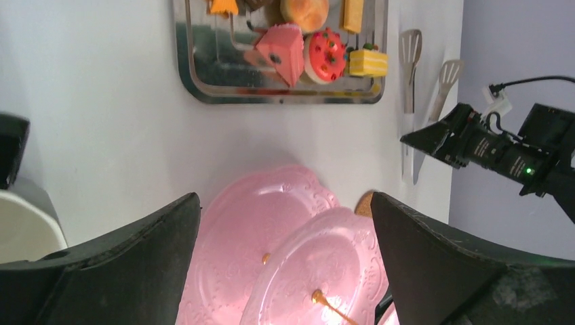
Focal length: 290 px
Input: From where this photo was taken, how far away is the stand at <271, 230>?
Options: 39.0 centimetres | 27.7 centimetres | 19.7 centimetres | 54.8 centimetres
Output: 39.0 centimetres
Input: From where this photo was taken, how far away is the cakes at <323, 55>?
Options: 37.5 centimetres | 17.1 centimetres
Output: 37.5 centimetres
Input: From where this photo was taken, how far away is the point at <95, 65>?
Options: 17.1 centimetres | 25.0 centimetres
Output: 25.0 centimetres
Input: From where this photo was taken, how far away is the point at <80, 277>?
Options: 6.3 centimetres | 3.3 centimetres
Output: 6.3 centimetres
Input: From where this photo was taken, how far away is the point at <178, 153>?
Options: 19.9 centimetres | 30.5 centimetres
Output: 30.5 centimetres
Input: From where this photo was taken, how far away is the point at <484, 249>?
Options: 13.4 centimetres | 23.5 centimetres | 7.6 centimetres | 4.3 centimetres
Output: 7.6 centimetres
